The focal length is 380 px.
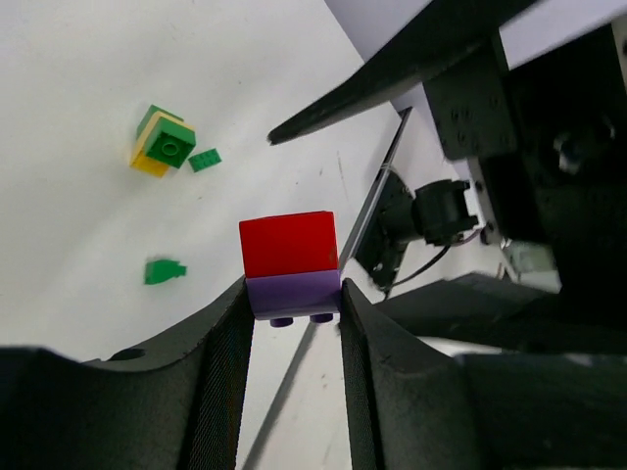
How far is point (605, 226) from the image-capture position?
0.395 ft

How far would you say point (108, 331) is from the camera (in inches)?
12.24

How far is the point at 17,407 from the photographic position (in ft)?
0.113

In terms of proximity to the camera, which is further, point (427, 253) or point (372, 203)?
point (427, 253)

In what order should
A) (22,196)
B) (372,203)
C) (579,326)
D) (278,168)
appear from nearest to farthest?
1. (579,326)
2. (22,196)
3. (278,168)
4. (372,203)

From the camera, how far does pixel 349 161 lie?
23.08 inches

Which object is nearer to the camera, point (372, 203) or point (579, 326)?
point (579, 326)

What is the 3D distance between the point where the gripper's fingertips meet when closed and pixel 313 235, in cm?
2.9

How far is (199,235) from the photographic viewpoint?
15.16 inches

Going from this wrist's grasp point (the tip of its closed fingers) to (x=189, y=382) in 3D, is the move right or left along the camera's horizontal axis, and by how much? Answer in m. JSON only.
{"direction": "left", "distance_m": 0.016}

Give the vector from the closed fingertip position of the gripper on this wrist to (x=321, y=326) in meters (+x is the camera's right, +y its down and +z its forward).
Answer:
(0.018, 0.092, 0.324)

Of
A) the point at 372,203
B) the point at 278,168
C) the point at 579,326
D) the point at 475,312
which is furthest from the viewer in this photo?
the point at 372,203

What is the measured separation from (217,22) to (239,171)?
0.187 metres

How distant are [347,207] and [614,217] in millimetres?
448

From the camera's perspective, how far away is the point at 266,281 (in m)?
0.129

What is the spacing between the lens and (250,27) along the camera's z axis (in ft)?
1.613

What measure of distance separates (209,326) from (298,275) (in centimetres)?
4.2

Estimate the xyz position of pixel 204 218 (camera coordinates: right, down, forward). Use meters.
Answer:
(-0.111, -0.019, 0.393)

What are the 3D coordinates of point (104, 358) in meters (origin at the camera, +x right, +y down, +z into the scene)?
(-0.167, 0.098, 0.305)

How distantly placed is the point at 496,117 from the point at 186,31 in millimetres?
391

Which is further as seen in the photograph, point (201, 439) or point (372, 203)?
point (372, 203)

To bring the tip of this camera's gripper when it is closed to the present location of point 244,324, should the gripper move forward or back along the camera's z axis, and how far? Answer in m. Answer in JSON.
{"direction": "back", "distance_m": 0.028}

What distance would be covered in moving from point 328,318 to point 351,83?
3.36 inches

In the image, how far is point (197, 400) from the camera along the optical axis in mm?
74

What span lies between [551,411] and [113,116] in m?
0.395

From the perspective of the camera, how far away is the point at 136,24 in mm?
380

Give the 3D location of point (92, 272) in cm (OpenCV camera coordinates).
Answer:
(-18.0, 2.9, 31.1)
